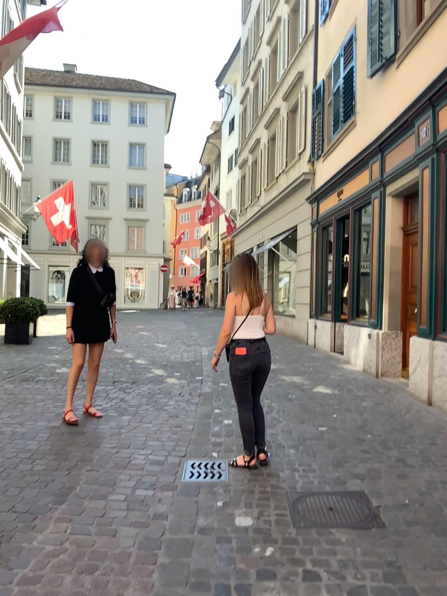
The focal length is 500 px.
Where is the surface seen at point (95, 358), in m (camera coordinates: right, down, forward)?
(-1.25, 0.60, 4.83)

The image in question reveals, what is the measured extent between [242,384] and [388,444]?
142 centimetres

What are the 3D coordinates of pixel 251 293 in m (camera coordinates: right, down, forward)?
(0.20, -0.02, 3.60)

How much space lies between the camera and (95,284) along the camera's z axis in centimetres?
477

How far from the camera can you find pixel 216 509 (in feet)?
9.57

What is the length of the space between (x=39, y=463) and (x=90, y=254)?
2.06 metres

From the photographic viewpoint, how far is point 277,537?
260 centimetres

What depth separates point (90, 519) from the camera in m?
2.73

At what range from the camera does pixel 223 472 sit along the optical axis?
138 inches

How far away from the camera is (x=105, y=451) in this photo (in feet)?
12.5

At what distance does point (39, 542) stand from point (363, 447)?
2.57 m

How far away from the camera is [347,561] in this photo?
2389mm

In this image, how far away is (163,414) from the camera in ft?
16.1

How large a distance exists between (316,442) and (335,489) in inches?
35.5

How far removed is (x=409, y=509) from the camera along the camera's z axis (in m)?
2.95

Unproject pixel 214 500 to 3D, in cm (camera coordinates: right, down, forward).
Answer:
(-6, 125, 305)

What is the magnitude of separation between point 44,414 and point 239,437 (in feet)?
6.28
